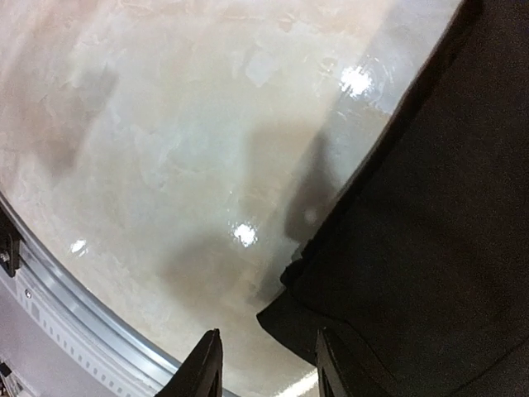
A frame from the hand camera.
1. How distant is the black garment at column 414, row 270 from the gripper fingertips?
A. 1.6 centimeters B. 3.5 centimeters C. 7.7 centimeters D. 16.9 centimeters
C. 7.7 centimeters
